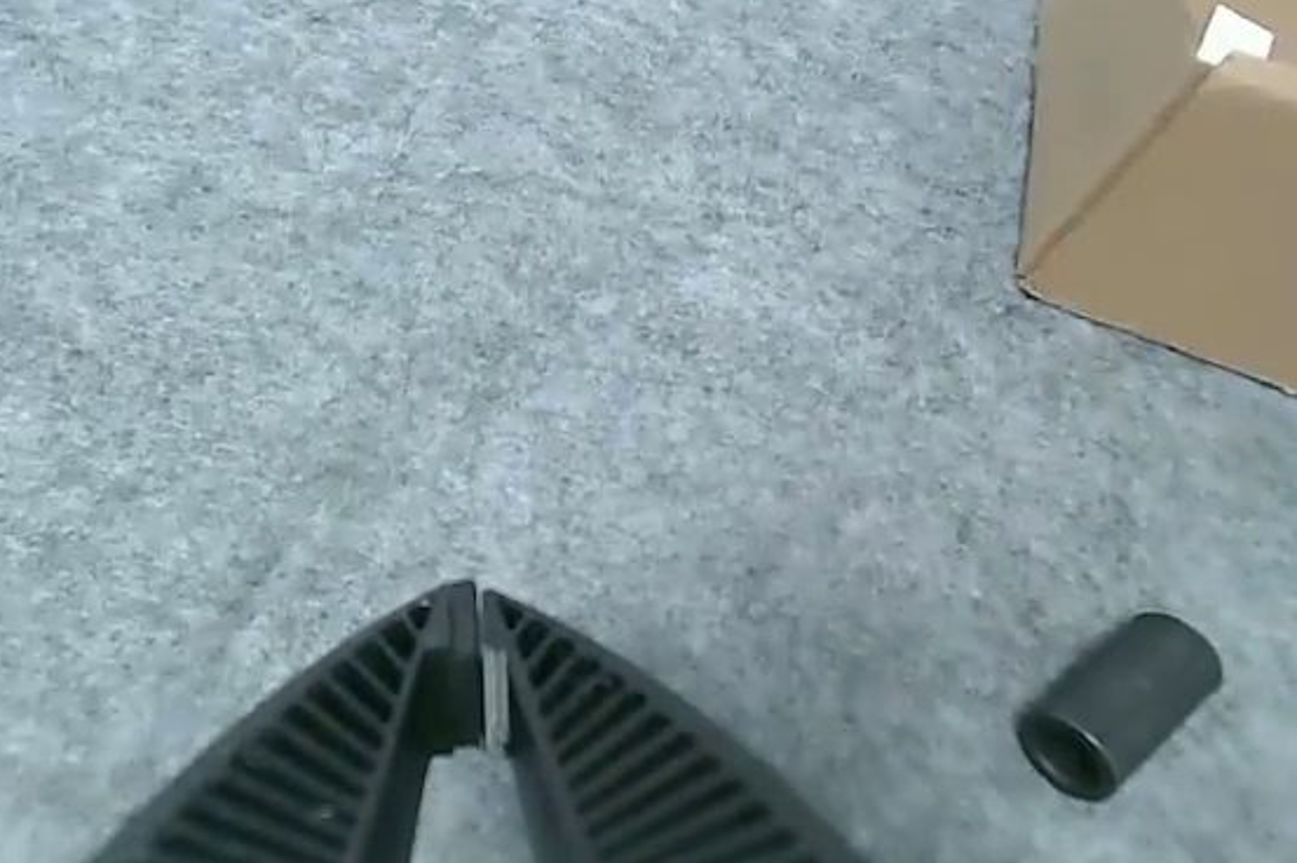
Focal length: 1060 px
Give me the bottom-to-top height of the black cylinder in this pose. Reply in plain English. As it sits, the black cylinder is 1.7 centimetres tall.
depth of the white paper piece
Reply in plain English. The white paper piece is at a depth of 30.2 centimetres.
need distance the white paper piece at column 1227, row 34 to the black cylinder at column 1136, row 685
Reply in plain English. The vector from the white paper piece at column 1227, row 34 to the black cylinder at column 1136, row 685 has a length of 21.9 centimetres.
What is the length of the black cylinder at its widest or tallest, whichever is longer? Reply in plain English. The true length of the black cylinder, not its pixel size, is 3.7 centimetres.
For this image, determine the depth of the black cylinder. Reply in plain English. The camera's distance to the black cylinder comes out to 18.1 centimetres.
